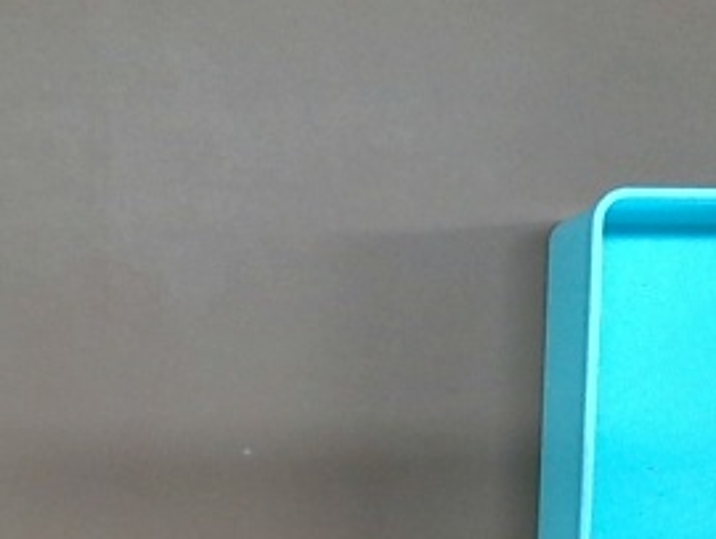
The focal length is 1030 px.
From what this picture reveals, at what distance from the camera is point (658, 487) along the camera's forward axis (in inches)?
22.47

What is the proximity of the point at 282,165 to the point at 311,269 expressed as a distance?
5.6 centimetres

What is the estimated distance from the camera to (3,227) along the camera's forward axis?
537 millimetres

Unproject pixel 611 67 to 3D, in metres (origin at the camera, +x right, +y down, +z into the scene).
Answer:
(0.129, -0.102, 0.568)

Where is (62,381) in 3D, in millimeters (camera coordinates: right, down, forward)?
(-160, 60, 540)

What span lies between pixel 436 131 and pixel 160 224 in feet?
0.500

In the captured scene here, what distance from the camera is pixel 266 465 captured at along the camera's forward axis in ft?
1.807

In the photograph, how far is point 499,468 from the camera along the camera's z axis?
0.563 metres

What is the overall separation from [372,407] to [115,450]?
142 mm

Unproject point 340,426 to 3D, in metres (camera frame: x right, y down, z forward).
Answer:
(-0.010, 0.085, 0.554)

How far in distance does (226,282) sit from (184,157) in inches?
2.71

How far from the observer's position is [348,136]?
21.83 inches

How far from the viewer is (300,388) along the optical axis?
1.812ft

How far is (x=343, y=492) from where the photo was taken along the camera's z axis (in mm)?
555

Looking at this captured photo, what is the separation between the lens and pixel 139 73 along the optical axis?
1.785 ft

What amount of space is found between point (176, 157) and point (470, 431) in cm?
21.5

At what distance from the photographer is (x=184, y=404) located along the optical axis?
1.792ft
